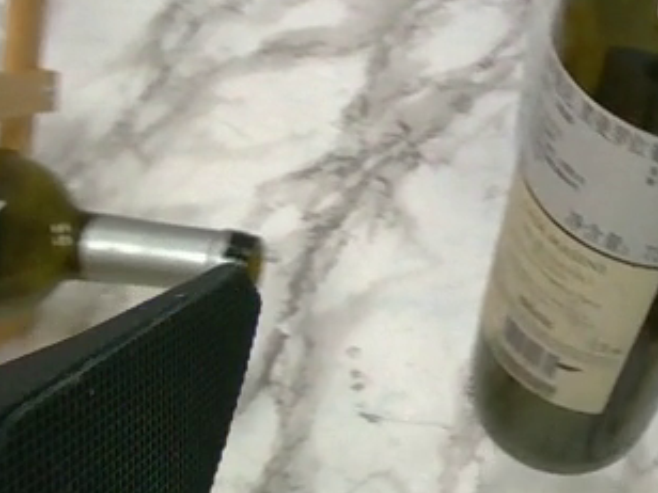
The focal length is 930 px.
**Question:** Guess how far the bottle at (x=641, y=178) is from the lens. Measure in centimeters. Round it.
**Answer:** approximately 22 cm

**Question:** Guess how far the spot at (x=528, y=197) is from the lens. Measure in centimeters. Round it.
**Answer:** approximately 26 cm

**Question:** Guess how far the spot at (x=129, y=144) is from the lens. Measure in centimeters. Round it.
**Answer:** approximately 57 cm

**Question:** Guess how far the spot at (x=533, y=131) is from the lens. Measure in centimeters. Round it.
**Answer:** approximately 25 cm

